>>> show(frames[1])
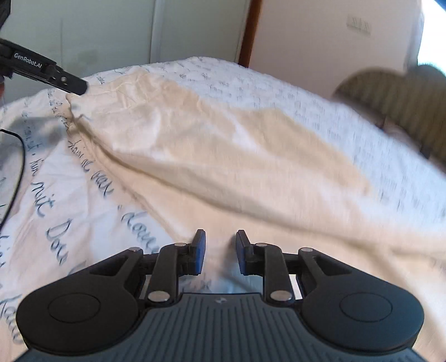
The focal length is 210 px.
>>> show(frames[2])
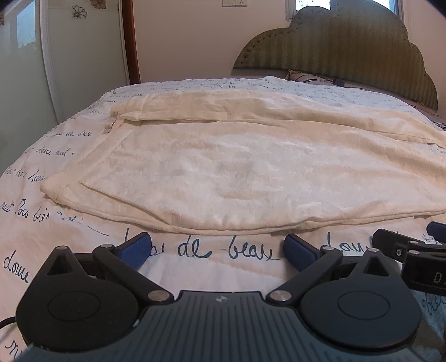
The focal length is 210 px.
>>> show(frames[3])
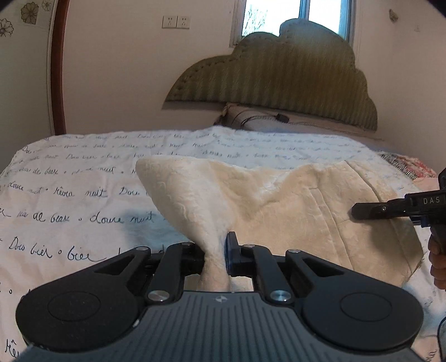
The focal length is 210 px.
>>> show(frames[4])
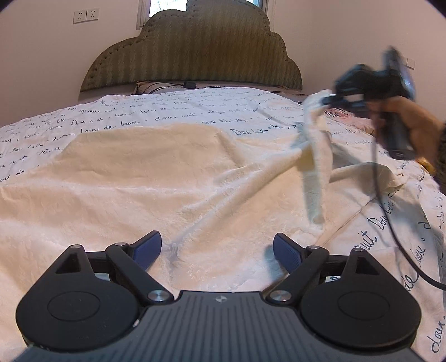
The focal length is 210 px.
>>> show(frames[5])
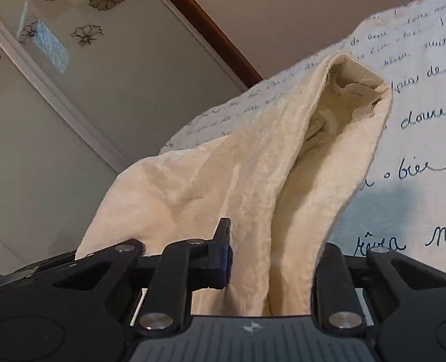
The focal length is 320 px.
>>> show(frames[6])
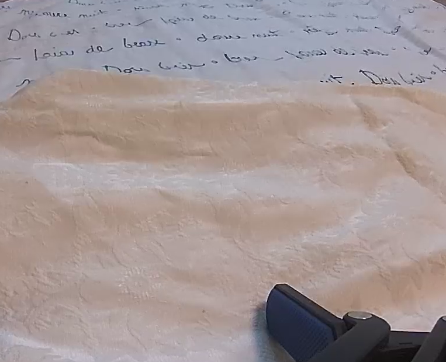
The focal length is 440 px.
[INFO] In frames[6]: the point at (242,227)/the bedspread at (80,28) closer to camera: the point at (242,227)
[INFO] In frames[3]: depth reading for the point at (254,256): 3.6 inches
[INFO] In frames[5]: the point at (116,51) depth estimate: 48.2 inches
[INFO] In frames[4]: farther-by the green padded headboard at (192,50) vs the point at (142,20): 10.9 inches
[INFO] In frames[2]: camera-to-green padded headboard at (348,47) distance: 42.3 inches
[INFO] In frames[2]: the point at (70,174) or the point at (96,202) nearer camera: the point at (96,202)
